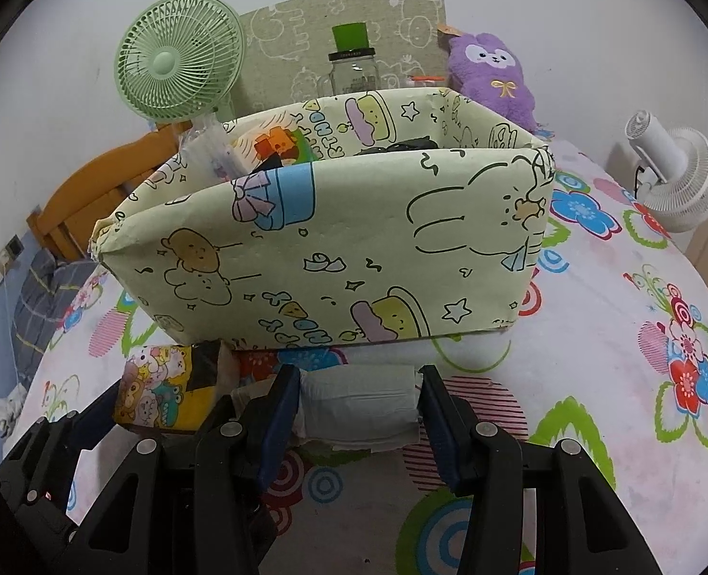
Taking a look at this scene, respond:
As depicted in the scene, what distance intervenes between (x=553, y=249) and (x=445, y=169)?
6.04 inches

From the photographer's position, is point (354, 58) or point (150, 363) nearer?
point (150, 363)

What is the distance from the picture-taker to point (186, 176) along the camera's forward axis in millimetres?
163

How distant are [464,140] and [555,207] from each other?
13.5 centimetres

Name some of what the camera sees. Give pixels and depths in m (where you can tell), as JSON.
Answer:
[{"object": "box", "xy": [342, 249], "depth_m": 0.100}, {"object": "purple plush", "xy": [490, 72], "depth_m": 0.339}, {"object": "white fan", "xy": [676, 172]}, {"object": "tissue pack", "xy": [165, 392], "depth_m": 0.118}]

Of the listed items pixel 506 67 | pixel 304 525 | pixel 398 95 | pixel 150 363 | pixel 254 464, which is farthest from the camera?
pixel 506 67

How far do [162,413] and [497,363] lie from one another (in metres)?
0.17

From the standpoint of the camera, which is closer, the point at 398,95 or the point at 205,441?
the point at 205,441

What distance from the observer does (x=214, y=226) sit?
89mm

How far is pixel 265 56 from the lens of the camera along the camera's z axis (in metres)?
0.43

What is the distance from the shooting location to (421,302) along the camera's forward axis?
0.12 m

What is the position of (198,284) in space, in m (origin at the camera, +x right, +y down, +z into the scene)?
(-0.065, -0.002, 0.112)

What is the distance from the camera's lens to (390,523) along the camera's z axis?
8.8 centimetres

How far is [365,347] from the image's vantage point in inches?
5.86

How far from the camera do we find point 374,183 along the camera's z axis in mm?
81

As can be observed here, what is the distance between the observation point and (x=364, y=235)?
0.314 feet

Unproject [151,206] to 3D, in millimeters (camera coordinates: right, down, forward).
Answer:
(-113, -46, 132)

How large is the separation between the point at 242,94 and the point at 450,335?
61.1 cm
